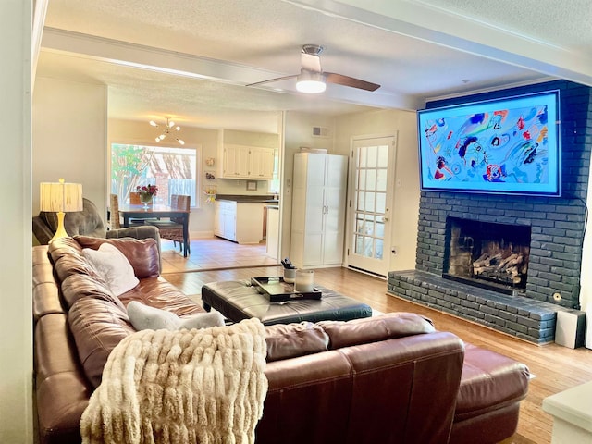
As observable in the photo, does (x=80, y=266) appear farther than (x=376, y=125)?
No

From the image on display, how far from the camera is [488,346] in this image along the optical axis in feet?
12.2

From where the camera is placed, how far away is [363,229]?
21.7 feet

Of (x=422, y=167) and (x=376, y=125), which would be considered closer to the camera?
(x=422, y=167)

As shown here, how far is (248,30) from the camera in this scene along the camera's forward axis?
127 inches

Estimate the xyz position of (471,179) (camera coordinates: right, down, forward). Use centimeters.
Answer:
(187, -45, 460)

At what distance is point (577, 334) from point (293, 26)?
3507 mm

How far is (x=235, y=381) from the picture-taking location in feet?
4.03

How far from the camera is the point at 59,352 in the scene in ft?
4.50

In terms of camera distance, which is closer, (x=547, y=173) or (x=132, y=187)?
(x=547, y=173)

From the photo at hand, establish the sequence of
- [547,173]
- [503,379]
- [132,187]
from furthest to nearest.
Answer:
[132,187], [547,173], [503,379]

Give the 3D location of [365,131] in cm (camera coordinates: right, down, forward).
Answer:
(105, -136, 649)

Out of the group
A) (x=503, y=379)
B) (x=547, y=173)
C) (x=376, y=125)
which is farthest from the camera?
(x=376, y=125)

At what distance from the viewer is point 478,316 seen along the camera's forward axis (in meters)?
4.26

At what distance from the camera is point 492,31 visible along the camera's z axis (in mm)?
2811

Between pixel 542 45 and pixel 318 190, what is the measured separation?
12.8ft

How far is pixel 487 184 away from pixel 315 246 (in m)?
2.94

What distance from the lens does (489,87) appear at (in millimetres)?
4668

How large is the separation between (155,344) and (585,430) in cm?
105

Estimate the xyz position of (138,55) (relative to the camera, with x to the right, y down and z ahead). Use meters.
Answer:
(-1.37, -1.45, 3.74)

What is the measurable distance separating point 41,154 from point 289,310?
373 centimetres

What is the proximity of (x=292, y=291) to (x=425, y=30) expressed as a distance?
2.05m

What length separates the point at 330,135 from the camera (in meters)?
7.08
